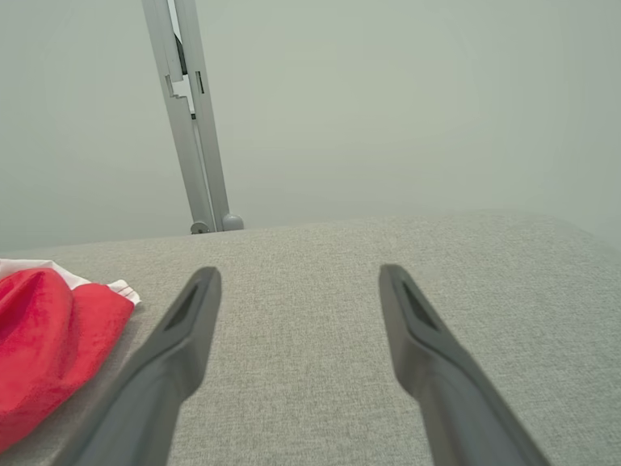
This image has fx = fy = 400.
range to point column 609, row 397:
225 millimetres
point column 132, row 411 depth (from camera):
64 millimetres
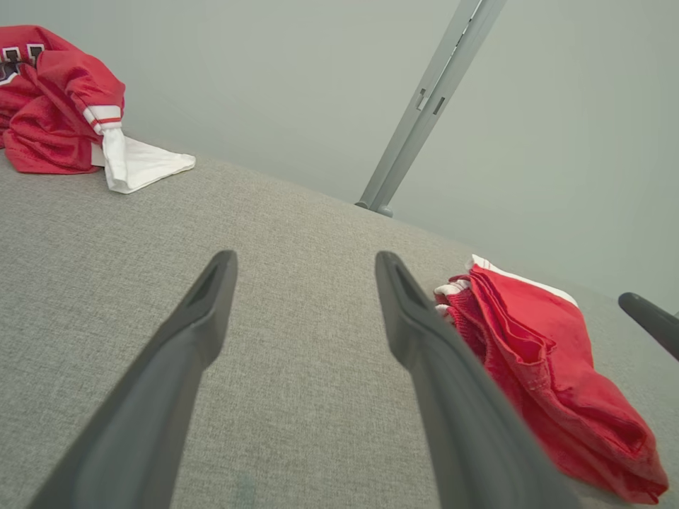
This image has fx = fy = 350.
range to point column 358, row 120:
699 millimetres
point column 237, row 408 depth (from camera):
184 millimetres
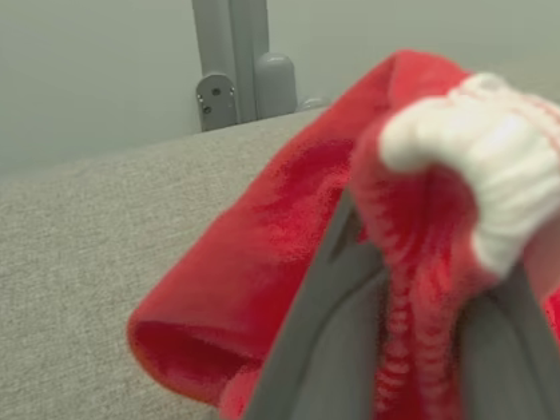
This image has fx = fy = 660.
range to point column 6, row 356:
226 millimetres
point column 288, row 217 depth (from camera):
108 millimetres
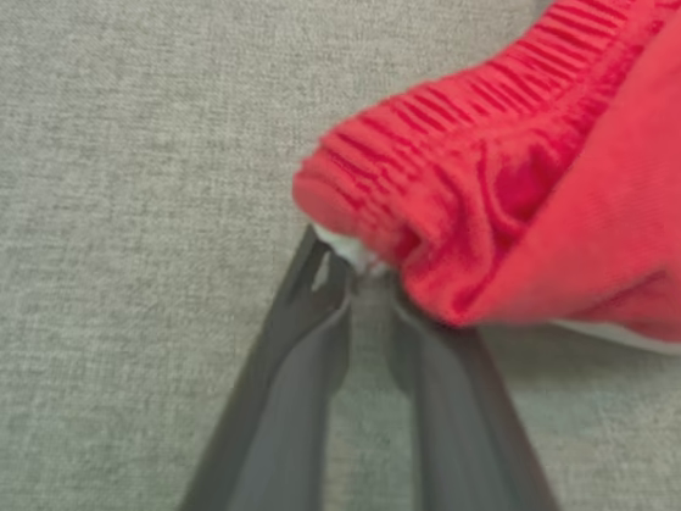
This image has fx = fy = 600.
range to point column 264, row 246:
120 millimetres
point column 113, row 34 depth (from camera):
142 millimetres
